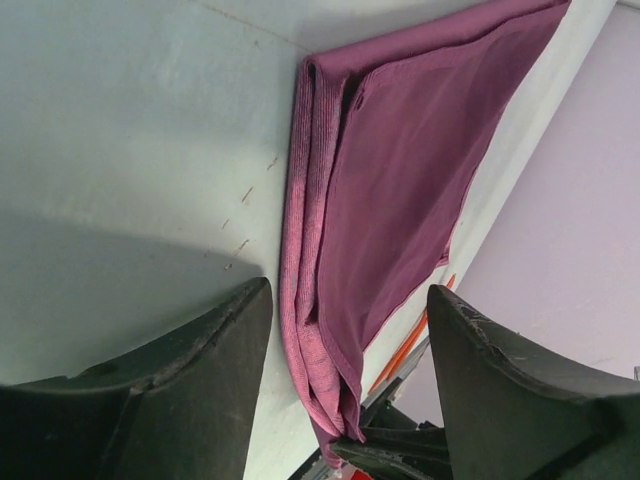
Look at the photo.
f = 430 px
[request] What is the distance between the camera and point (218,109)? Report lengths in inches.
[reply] 3.7 inches
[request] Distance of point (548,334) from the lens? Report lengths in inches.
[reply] 31.3 inches
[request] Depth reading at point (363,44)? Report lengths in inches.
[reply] 4.9 inches
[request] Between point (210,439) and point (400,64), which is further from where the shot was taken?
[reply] point (400,64)
